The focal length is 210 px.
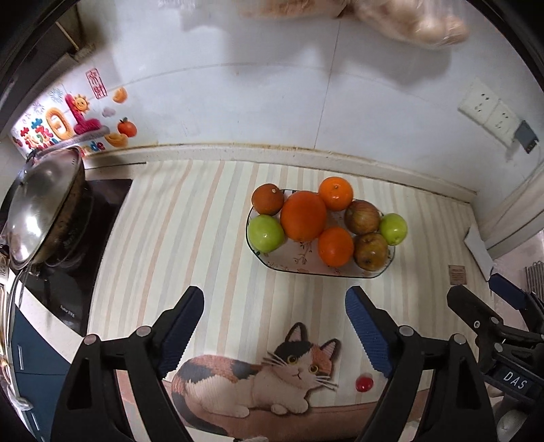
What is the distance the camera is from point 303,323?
0.32 metres

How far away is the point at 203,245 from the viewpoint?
0.37 meters

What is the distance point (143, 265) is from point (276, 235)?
266 mm

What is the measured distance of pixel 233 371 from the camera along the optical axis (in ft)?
0.91

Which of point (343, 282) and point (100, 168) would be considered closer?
point (343, 282)

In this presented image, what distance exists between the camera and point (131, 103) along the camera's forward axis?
308mm

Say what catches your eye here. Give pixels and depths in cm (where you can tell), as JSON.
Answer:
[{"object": "patterned oval plate", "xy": [306, 264], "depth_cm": 35.0}, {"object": "steel lid", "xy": [44, 207]}]

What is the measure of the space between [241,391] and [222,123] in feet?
1.63

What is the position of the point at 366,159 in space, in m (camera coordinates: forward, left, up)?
(0.424, -0.213, 0.163)

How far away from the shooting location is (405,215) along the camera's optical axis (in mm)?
414

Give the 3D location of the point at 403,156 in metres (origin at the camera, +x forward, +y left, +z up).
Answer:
(0.392, -0.299, 0.172)

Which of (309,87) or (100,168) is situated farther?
(100,168)

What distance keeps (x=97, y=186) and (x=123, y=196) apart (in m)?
0.14

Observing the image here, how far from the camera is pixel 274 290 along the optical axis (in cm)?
34.1

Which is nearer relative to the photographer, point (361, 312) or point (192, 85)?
point (361, 312)

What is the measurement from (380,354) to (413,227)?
1.435 ft

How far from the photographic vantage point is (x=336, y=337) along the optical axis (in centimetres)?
30.6

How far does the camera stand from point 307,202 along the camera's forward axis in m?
0.32
